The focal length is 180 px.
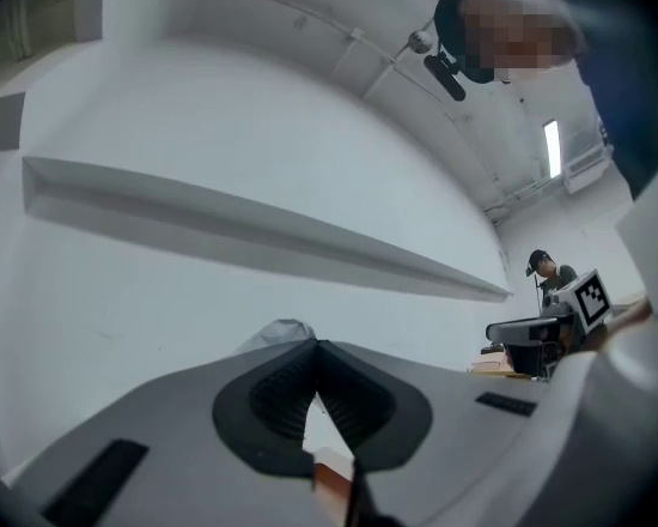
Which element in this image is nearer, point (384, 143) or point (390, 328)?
point (390, 328)

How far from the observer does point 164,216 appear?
1.461 ft

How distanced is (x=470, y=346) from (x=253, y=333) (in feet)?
5.607

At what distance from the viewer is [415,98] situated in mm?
1342

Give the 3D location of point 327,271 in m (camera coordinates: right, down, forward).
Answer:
(-0.007, 0.032, 0.731)

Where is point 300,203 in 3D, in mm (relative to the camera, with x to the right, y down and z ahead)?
(-90, -197, 562)

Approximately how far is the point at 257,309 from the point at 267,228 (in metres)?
0.285

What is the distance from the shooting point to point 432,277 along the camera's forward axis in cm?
118.4

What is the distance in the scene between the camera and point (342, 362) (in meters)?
0.090

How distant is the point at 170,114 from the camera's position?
376 mm

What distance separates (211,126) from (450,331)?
5.673 feet

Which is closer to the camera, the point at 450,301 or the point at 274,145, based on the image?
the point at 274,145

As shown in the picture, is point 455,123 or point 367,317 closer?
point 367,317

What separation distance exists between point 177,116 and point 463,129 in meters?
2.654

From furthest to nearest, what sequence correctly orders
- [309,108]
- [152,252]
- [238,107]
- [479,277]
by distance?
[479,277] → [309,108] → [238,107] → [152,252]

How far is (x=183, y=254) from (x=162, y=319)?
0.673 feet

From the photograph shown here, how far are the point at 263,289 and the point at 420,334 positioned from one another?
872 mm

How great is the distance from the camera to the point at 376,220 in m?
0.749

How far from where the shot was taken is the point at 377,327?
784 mm

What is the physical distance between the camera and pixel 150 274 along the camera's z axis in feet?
1.271

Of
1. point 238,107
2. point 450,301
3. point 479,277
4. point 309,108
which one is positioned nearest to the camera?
point 238,107

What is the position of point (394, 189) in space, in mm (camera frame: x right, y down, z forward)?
(369, -407, 944)

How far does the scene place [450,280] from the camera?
133.5 cm
